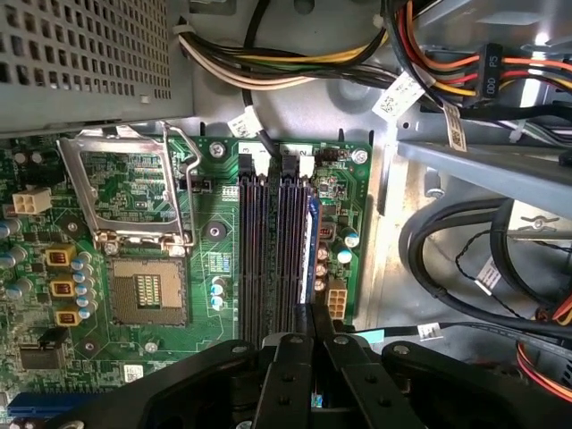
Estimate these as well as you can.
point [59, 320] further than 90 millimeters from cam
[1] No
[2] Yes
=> 2
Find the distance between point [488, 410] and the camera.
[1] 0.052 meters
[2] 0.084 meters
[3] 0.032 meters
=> 2
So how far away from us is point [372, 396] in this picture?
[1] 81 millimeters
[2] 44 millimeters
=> 1
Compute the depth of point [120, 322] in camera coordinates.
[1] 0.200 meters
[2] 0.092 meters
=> 1
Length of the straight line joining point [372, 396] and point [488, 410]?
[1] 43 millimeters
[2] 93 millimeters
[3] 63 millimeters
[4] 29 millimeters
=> 4
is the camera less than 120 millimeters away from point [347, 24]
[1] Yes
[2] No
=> 2
